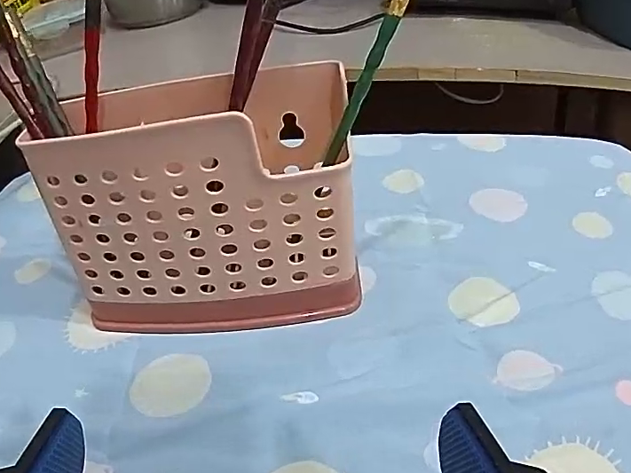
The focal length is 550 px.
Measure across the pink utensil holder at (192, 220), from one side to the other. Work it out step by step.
Physical size ~ 15.8 cm
Opposite edges: (177, 81), (211, 330)
Size in the image = sqrt((211 - 177)**2 + (330 - 81)**2) = 251 px
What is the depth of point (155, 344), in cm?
35.1
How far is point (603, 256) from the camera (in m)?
0.347
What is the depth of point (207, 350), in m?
0.341
